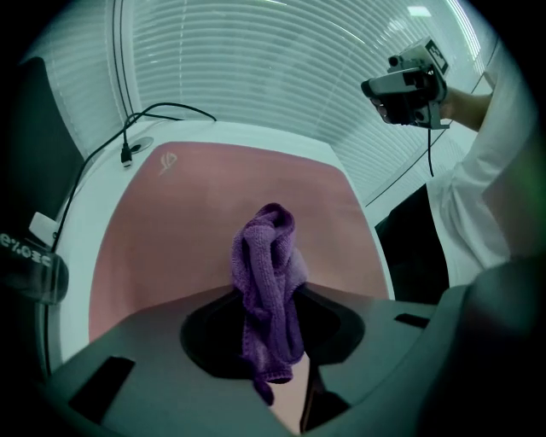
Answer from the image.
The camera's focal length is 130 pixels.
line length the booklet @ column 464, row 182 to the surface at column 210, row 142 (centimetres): Not in this picture.
cloth position in the image: column 270, row 274
